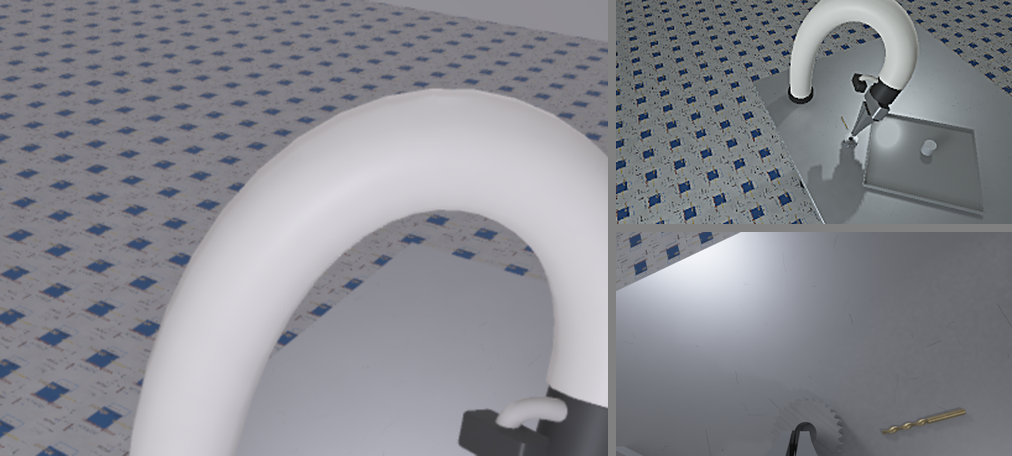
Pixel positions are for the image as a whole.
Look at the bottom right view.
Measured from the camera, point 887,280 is 8.8 in away.
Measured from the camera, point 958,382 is 7.5 in away.
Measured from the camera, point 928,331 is 8.0 in away.
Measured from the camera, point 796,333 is 8.8 in away.
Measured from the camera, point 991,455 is 6.9 in away.
